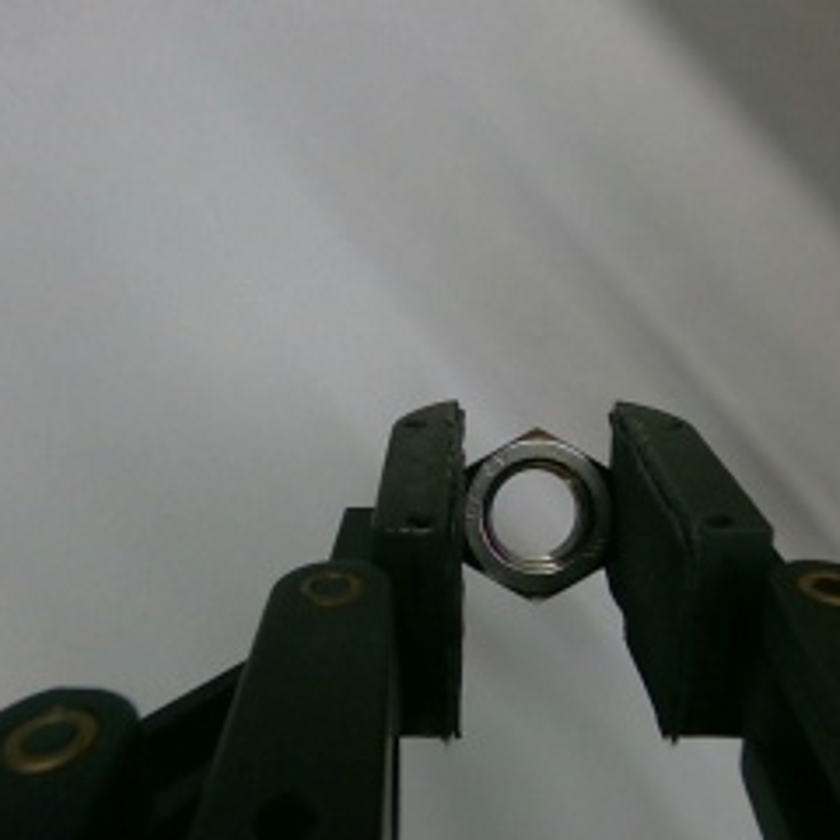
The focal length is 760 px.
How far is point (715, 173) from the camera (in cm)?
16.7
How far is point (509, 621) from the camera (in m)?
0.147
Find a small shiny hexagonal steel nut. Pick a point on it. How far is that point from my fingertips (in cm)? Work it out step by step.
Where the fingertips would meet: at (531, 464), depth ≈ 11.2 cm
Small shiny hexagonal steel nut: at (537, 575), depth ≈ 9.2 cm
Forward = object depth - fingertip depth = 9.2 - 11.2 = -2.0 cm
Right of the fingertips ≈ -0.1 cm
Down from the fingertips ≈ 1.2 cm
Total distance = √(forward² + right² + down²) = √((-2.0)² + (-0.1)² + 1.2²) = 2.3 cm
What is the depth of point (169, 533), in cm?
14.5
